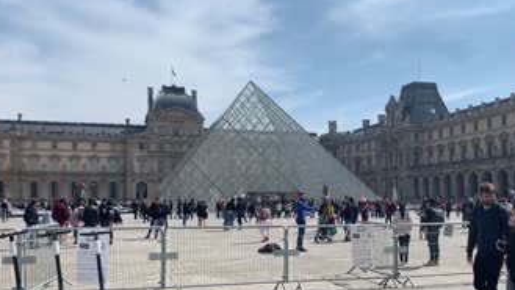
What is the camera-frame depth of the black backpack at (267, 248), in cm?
996.9
